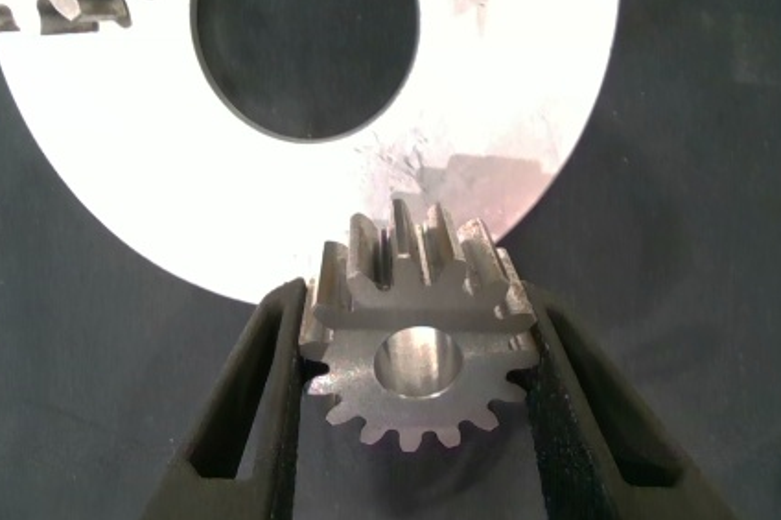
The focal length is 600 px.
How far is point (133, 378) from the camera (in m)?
0.182
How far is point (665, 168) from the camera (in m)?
0.160
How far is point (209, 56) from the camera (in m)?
0.143
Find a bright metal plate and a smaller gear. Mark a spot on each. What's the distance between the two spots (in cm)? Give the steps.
Bright metal plate: pixel (139, 155), depth ≈ 14.8 cm
Smaller gear: pixel (417, 349), depth ≈ 11.2 cm
Offset in the image plane ≈ 8.0 cm
Depth offset = 14.8 − 11.2 = 3.6 cm
Straight-line distance = √(offset in the image plane² + depth offset²) = √(8.0² + 3.6²) = 8.8 cm
